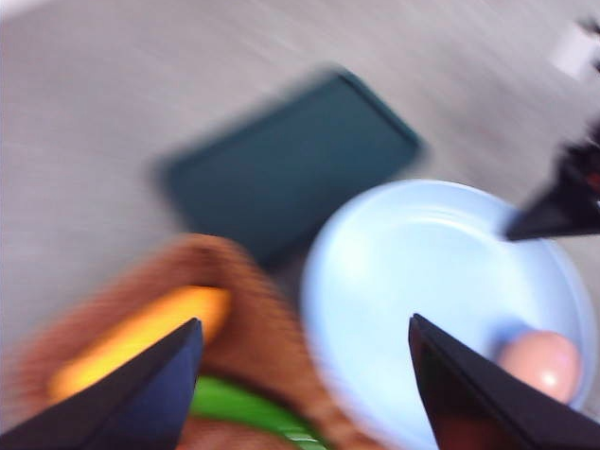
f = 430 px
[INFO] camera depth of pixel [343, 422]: 0.321 m.
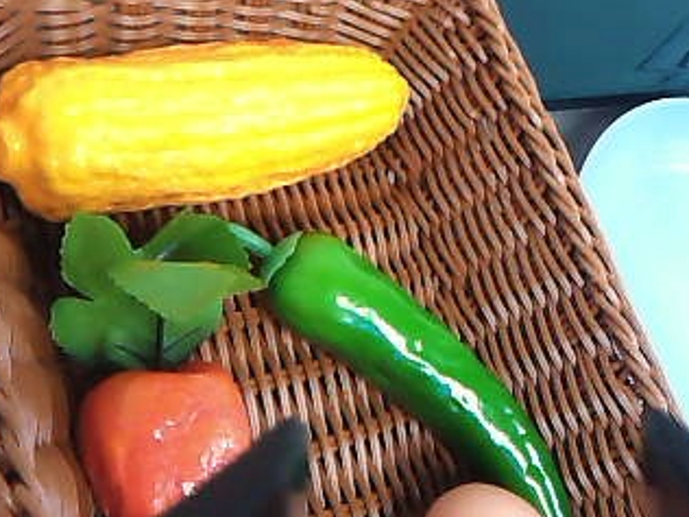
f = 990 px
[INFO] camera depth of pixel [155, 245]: 0.272 m.
